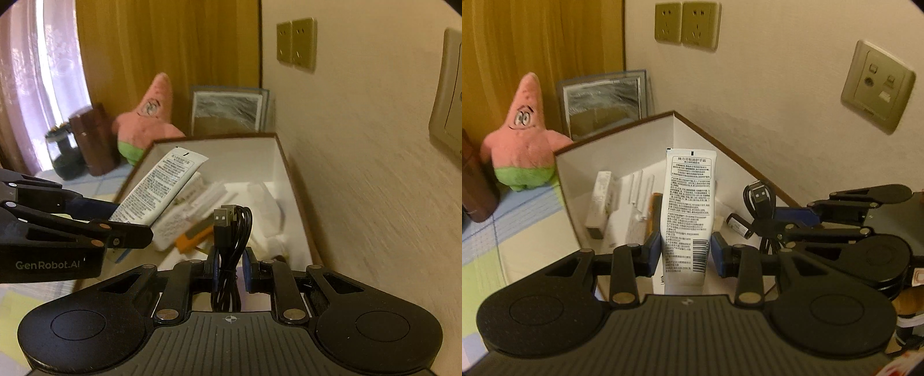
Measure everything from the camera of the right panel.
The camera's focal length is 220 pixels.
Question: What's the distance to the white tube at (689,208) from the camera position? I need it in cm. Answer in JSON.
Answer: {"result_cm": 16.4}

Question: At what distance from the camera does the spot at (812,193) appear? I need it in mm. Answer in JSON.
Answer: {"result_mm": 309}

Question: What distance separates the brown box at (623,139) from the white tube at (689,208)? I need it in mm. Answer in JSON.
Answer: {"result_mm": 272}

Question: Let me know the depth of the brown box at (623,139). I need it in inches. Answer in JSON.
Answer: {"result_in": 15.2}

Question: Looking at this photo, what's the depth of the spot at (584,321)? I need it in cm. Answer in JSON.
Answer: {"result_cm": 4.6}

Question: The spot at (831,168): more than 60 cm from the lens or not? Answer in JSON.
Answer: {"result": false}

